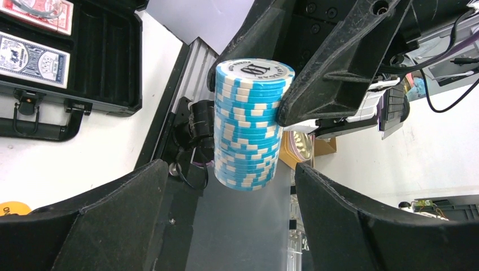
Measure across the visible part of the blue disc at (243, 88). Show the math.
True size ≈ 3.4 cm
Opposite edges: (215, 86), (285, 92)
Size in the image = sqrt((285 - 215)^2 + (92 - 86)^2) = 70 px
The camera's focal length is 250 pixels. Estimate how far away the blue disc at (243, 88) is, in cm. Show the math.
Distance = focal length * true size / size in the image = 250 * 3.4 / 70 = 12.1 cm
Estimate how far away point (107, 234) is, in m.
0.083
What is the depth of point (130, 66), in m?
0.470
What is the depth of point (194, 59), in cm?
66.0
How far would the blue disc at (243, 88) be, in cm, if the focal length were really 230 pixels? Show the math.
Distance = focal length * true size / size in the image = 230 * 3.4 / 70 = 11.2 cm
